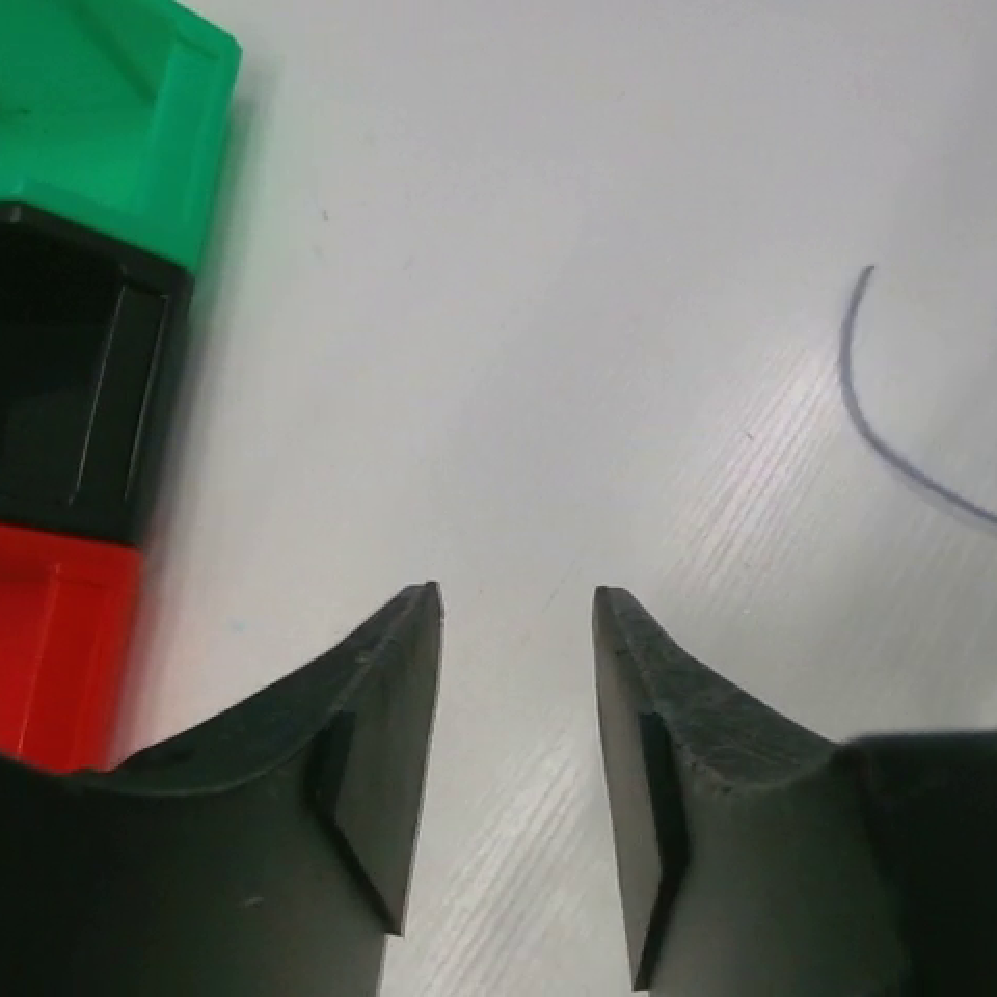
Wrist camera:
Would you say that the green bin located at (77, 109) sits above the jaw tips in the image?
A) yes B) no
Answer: A
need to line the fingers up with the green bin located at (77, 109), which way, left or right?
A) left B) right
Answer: A
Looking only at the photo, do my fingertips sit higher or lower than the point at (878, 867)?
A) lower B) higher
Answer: B
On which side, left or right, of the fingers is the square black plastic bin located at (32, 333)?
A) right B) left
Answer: B
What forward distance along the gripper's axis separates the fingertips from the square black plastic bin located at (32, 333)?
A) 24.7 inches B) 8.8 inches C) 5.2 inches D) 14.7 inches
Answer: B
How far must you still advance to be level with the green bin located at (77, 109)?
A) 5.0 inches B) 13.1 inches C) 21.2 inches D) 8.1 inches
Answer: B
